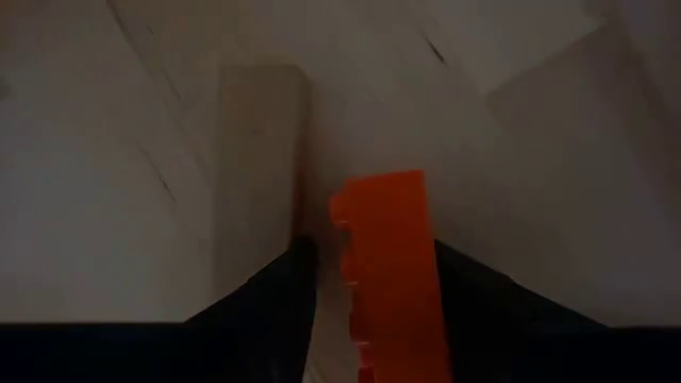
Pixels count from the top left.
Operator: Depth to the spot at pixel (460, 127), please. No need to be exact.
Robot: 0.11 m
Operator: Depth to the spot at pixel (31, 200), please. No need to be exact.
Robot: 0.12 m
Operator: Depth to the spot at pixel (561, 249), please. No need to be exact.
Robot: 0.11 m
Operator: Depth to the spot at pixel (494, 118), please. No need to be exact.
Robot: 0.11 m
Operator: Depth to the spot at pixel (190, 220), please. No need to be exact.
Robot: 0.12 m
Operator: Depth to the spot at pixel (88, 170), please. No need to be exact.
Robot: 0.12 m
